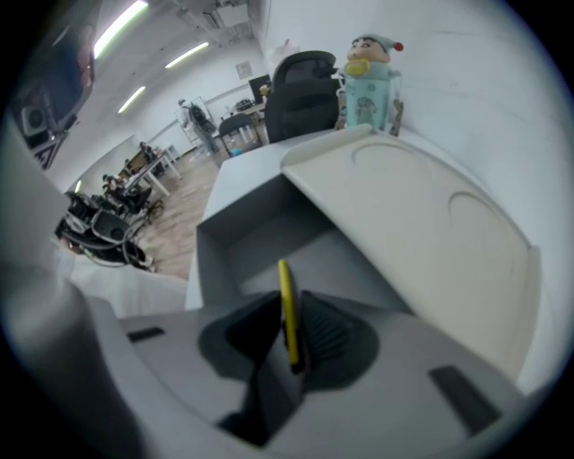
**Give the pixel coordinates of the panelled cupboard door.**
The camera can't see the panelled cupboard door from here.

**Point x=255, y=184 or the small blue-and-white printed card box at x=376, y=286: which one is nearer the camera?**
I can't spot any small blue-and-white printed card box.

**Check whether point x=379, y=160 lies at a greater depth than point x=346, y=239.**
no

